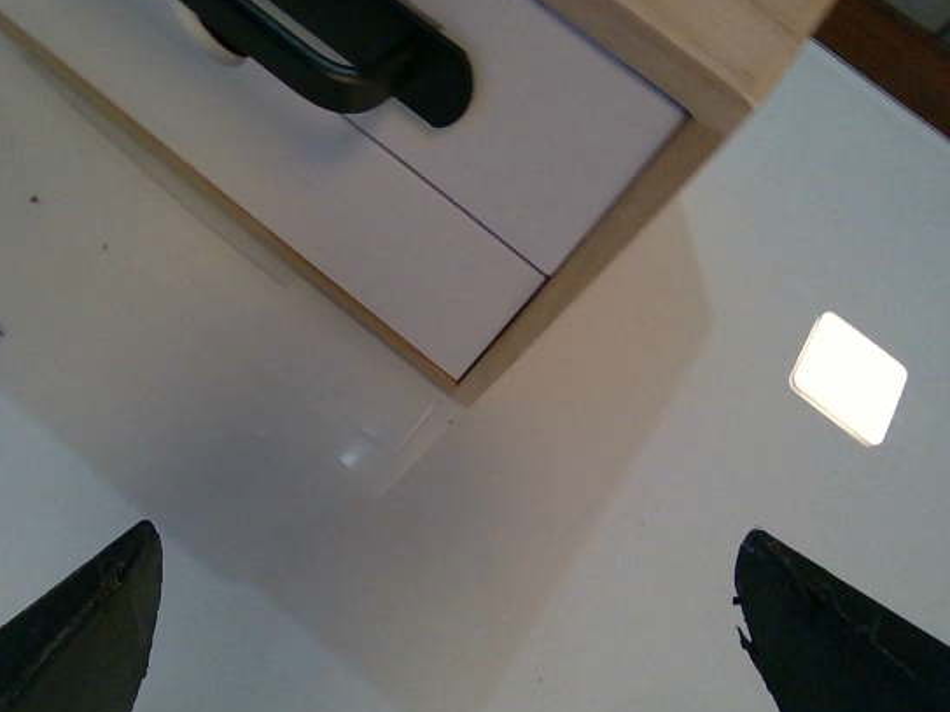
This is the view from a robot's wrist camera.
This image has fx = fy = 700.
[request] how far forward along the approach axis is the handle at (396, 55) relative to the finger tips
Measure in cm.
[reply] 14.8
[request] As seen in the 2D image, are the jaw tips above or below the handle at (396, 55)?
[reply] below
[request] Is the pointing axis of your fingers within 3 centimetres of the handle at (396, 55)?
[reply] no
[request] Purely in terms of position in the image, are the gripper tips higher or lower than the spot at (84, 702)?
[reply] higher
